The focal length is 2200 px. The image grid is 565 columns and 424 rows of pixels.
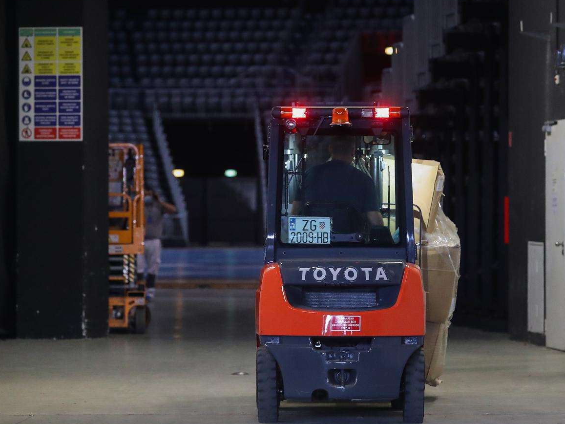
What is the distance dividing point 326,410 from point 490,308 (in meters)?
12.6

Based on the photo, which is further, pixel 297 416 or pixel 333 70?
pixel 333 70

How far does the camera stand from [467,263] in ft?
95.0

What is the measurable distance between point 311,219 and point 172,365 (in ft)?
20.2

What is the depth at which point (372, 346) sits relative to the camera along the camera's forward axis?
43.9 ft

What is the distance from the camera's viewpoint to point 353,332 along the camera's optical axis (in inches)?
523

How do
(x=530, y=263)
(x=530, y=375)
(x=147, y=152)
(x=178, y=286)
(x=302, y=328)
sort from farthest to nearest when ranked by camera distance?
(x=147, y=152)
(x=178, y=286)
(x=530, y=263)
(x=530, y=375)
(x=302, y=328)

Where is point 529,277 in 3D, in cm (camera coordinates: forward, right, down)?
(2257, 254, 67)

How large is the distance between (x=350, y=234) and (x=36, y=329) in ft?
32.7

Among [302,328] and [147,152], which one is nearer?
[302,328]

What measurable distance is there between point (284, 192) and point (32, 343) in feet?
30.4

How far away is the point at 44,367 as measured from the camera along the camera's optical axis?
19355 mm

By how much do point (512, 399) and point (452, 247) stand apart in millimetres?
1327

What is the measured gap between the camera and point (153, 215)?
30.5 meters

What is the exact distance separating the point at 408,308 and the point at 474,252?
15.2 meters

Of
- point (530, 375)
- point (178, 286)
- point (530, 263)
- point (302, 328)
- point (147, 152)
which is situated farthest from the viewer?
point (147, 152)

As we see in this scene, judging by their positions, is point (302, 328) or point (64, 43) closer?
point (302, 328)

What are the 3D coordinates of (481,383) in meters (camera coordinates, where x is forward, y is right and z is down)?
(17.43, 1.58, 1.36)

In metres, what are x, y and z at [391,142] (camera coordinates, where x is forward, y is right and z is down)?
(14.08, 0.70, -0.45)

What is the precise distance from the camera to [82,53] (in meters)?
23.2

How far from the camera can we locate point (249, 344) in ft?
74.9

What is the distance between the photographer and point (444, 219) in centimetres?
1576

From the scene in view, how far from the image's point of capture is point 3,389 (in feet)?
55.6
